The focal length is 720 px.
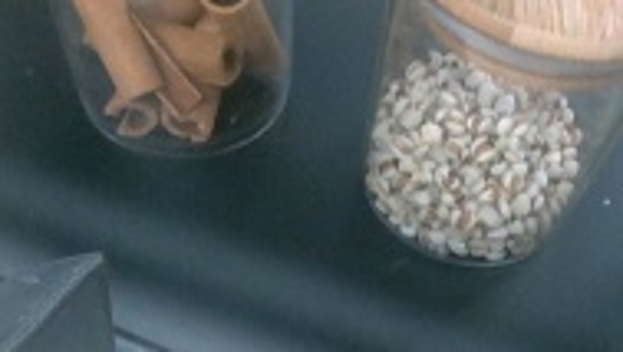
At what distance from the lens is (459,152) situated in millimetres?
169

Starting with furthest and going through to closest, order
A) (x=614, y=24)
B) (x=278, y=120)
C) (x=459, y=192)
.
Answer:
(x=278, y=120) > (x=459, y=192) > (x=614, y=24)

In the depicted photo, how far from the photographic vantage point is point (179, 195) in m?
0.208

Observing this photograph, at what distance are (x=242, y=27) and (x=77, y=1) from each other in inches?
1.56

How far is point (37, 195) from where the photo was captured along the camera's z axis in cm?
20.6

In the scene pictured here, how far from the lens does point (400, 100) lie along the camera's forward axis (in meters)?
0.173

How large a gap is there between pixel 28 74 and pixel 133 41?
63 millimetres

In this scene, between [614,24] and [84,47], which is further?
[84,47]

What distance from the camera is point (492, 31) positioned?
5.29 inches

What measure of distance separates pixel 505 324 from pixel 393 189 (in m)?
0.048

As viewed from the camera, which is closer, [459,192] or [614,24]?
[614,24]

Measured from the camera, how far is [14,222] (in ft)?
0.661

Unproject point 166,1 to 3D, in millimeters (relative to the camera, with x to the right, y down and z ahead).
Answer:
(-34, -41, 176)

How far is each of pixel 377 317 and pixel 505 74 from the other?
0.077m

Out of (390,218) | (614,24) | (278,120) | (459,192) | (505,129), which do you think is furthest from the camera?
(278,120)

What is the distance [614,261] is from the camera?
0.660ft

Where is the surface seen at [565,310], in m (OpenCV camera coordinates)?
(0.070, 0.037, 0.191)

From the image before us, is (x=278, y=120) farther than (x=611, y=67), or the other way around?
(x=278, y=120)

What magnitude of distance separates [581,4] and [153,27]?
10.2 cm

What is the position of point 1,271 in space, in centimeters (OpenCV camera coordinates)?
(-8.0, 2.5, 19.2)

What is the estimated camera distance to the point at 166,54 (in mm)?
190

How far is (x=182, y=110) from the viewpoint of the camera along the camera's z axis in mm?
204

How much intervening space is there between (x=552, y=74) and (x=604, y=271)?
0.086 metres
